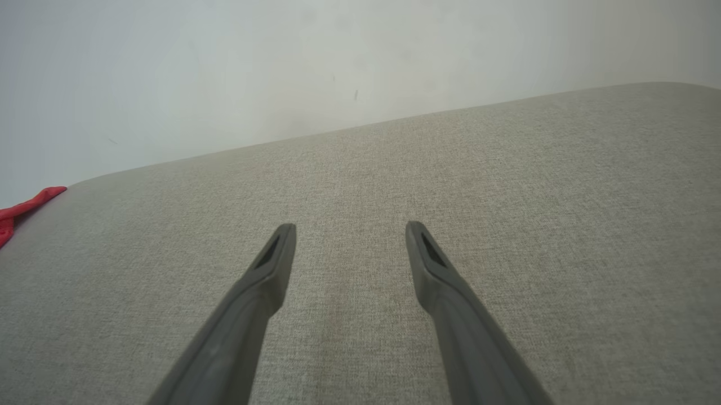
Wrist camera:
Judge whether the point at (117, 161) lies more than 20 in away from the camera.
yes
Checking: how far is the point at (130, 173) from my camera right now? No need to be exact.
0.39 m
